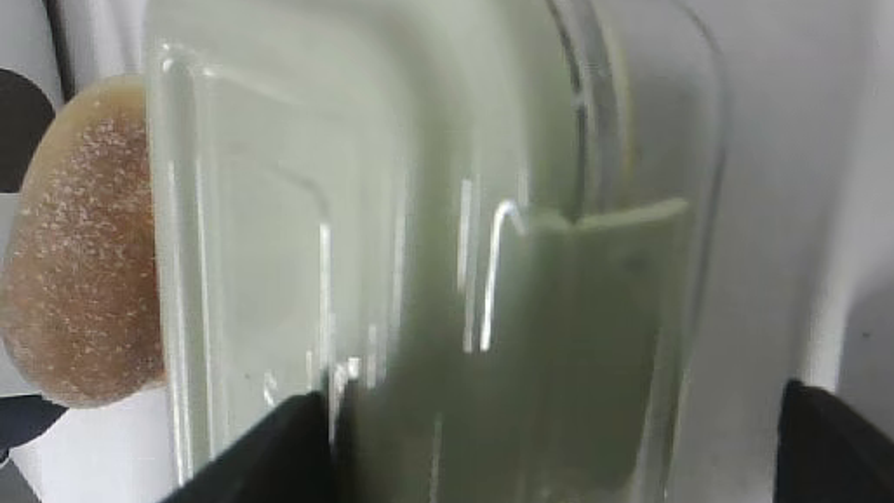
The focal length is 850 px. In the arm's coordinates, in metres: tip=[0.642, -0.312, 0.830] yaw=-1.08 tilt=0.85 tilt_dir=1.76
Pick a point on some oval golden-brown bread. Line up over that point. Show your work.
Oval golden-brown bread: at (79, 286)
Spot straight below the gripper: (552, 446)
Offset right in the image: about -0.177 m
Offset up in the image: about -0.004 m
Image right, in the arm's axes = (cos(yaw), sin(yaw)) = (cos(-1.08), sin(-1.08)) = (0.471, -0.882)
Image up, in the arm's axes = (-sin(yaw), cos(yaw)) = (0.882, 0.471)
Move = offset right * image right + offset up * image up = -0.177 * (0.471, -0.882) + (-0.004) * (0.882, 0.471) = (-0.087, 0.154) m
Goal = tip + move = (0.642, -0.312) + (-0.087, 0.154) = (0.555, -0.158) m
Distance to move = sqrt((-0.087)^2 + 0.154^2) = 0.177 m
Already lined up (within 0.02 m)? 0.177 >= 0.02, so no
